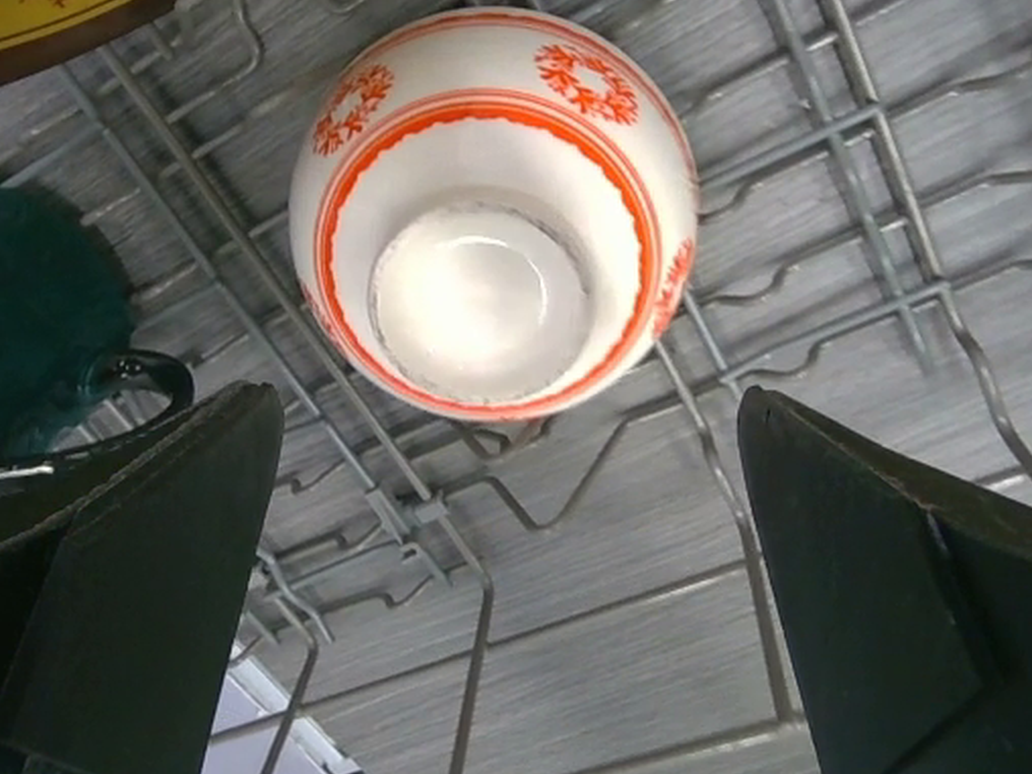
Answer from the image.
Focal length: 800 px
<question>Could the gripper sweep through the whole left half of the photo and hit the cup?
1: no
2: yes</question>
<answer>2: yes</answer>
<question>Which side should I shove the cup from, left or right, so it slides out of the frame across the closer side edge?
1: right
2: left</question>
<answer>1: right</answer>
